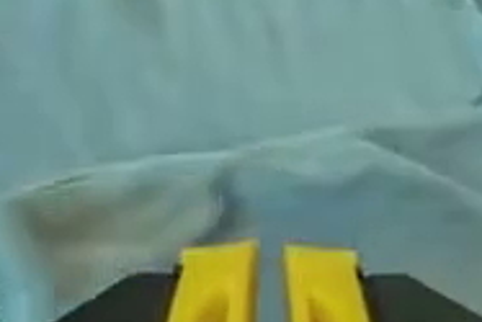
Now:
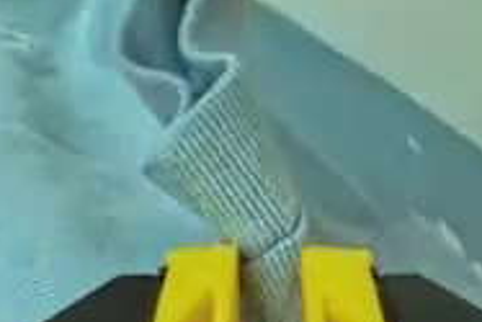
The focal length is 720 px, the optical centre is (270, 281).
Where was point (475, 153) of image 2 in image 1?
out of view
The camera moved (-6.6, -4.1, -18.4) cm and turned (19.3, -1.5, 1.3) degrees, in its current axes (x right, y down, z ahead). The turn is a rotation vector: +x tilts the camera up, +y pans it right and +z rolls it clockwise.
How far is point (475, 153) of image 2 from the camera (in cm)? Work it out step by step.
Same point in image 1: out of view, so can't triangulate
Depth ≈ 122.3 cm
